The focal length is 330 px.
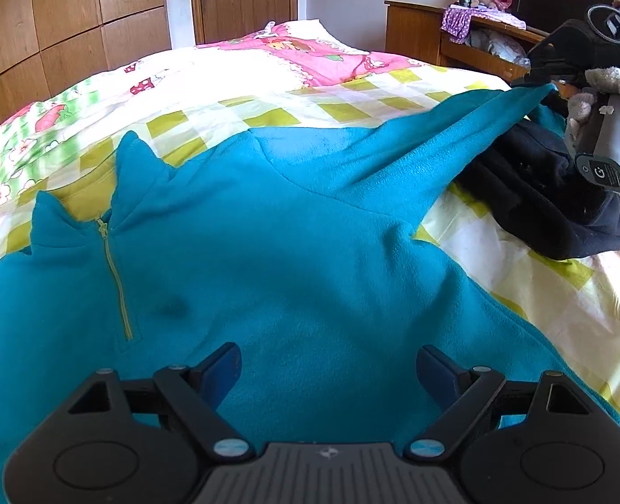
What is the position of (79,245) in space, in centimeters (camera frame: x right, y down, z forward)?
(-21.8, -0.9, 26.0)

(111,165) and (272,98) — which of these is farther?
(272,98)

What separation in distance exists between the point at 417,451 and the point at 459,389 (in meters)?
0.04

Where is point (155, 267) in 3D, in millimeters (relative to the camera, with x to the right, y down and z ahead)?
(-120, 11, 239)

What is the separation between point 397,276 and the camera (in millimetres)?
217

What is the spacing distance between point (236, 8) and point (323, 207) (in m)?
2.85

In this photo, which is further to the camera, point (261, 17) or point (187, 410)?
point (261, 17)

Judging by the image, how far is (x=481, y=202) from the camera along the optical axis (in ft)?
0.94

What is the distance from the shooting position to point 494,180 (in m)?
0.28

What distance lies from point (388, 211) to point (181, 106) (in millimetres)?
375

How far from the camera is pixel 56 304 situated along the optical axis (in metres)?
0.21

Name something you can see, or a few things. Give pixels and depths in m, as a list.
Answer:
- bed (236,108): 0.425 m

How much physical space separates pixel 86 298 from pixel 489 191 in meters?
0.36

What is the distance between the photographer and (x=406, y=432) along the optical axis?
147mm

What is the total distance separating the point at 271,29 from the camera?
3.186ft

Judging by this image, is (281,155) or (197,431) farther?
(281,155)

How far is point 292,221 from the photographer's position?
0.846 feet

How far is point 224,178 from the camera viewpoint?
0.29 metres
